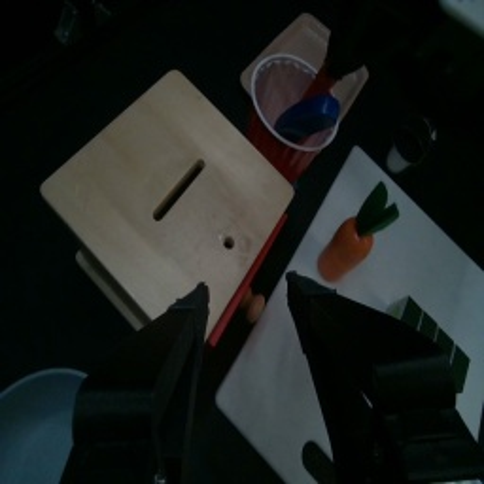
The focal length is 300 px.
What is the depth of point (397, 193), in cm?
45.6
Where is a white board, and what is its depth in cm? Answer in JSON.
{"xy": [388, 303], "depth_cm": 39.0}
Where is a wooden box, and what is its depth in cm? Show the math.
Pixel: (163, 190)
Endpoints: (110, 274), (248, 142)
Size in pixels = sqrt((248 - 110)**2 + (274 - 142)**2) = 191 px
Actual size ~ 14.7 cm
Distance from the camera = focal length * actual size / size in pixels = 300 * 14.7 / 191 = 23.1 cm
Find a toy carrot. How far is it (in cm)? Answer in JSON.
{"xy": [354, 242], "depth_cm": 31.0}
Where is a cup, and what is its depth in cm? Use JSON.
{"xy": [286, 91], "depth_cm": 35.5}
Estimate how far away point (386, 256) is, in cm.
41.3
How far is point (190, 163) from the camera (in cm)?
25.4
